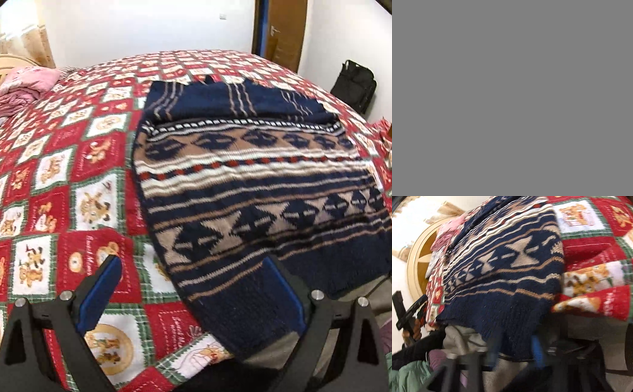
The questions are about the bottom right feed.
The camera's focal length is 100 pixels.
Q1. What's the depth of the point at (536, 328) in this frame, in millimeters? Answer in JSON.
A1. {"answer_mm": 97}

Q2. What's the distance from my viewpoint to the sweater near (508, 268), in millimeters? Answer in JSON.
A2. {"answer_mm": 151}

Q3. Let me know the depth of the point at (559, 354). (in millimeters) Answer in JSON.
A3. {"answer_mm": 64}

Q4. depth from camera for the point at (475, 366)
(in millimeters) Answer in JSON.
A4. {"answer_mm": 52}

Q5. What depth does the camera see the point at (541, 242) at, in millimeters? Answer in JSON.
A5. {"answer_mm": 117}

Q6. Give the 3D distance separating the sweater near (508, 268) and the point at (578, 287). (in millimeters) Answer in JSON.
A6. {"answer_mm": 102}

